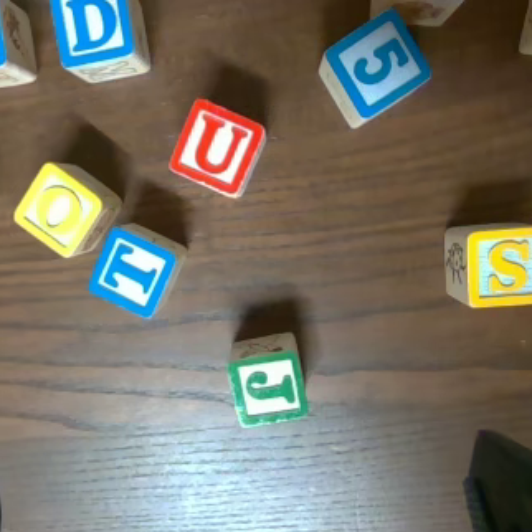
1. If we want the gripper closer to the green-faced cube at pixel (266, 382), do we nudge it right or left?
Right
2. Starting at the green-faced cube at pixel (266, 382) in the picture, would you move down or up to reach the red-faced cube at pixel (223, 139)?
Up
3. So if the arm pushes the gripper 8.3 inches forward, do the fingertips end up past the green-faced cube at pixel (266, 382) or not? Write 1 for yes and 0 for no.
1
